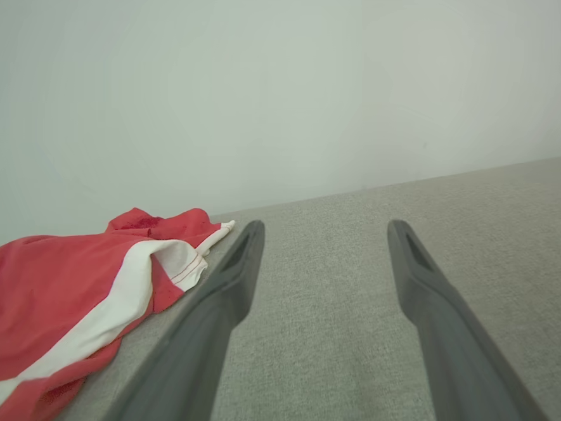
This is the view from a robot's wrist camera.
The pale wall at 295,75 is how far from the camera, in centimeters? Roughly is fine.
48 centimeters
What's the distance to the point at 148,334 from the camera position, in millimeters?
223 millimeters
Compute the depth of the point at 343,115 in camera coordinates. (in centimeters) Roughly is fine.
51 centimeters
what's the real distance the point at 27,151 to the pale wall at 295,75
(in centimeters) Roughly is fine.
44 centimeters
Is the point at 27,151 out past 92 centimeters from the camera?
nope
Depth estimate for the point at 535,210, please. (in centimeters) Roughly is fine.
26 centimeters
